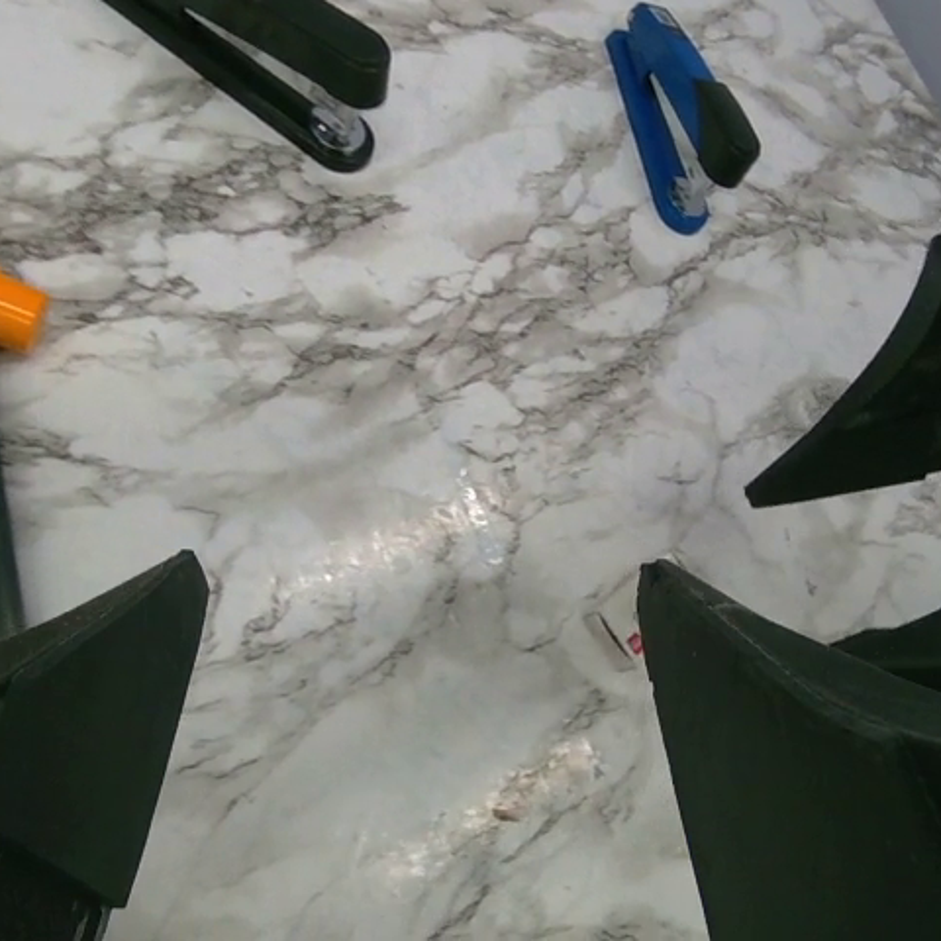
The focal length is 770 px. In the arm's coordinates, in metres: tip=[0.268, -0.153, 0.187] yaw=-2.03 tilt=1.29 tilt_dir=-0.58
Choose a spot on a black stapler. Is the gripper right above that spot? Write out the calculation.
Black stapler: pixel (295, 59)
Going straight down, the gripper lands at: (258, 684)
Error right in the image ≈ -0.018 m (measured in the arm's xy plane; from this camera angle, the point appears right of the landing spot)
Error up in the image ≈ 0.270 m
Image right, in the arm's axes = (cos(yaw), sin(yaw)) = (cos(-2.03), sin(-2.03)) = (-0.443, -0.896)
Image up, in the arm's axes = (-sin(yaw), cos(yaw)) = (0.896, -0.443)
Move = error right × image right + error up × image up = -0.018 × (-0.443, -0.896) + 0.270 × (0.896, -0.443) = (0.250, -0.103) m
Target = tip + move = (0.268, -0.153) + (0.250, -0.103) = (0.518, -0.256) m
Length of the move = √(0.250² + (-0.103)²) = 0.270 m
Lined up (within 0.02 m)? 0.270 ≥ 0.02, so no
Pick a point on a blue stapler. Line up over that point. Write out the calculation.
Blue stapler: pixel (694, 136)
Going straight down, the gripper lands at: (258, 684)
Error right in the image ≈ 0.215 m
Error up in the image ≈ 0.317 m
Image right, in the arm's axes = (cos(yaw), sin(yaw)) = (cos(-2.03), sin(-2.03)) = (-0.443, -0.896)
Image up, in the arm's axes = (-sin(yaw), cos(yaw)) = (0.896, -0.443)
Move = error right × image right + error up × image up = 0.215 × (-0.443, -0.896) + 0.317 × (0.896, -0.443) = (0.189, -0.333) m
Target = tip + move = (0.268, -0.153) + (0.189, -0.333) = (0.457, -0.486) m
Length of the move = √(0.189² + (-0.333)²) = 0.383 m
Lined up already (within 0.02 m)? 0.383 ≥ 0.02, so no
